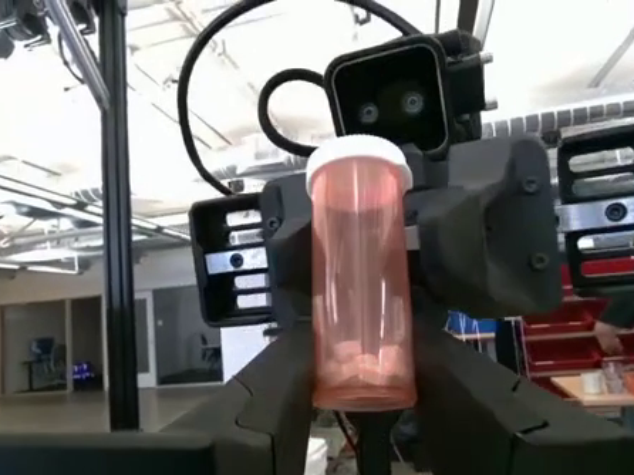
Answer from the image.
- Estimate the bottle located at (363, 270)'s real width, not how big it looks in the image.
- 0.022 meters
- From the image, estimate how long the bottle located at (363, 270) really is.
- 0.062 meters
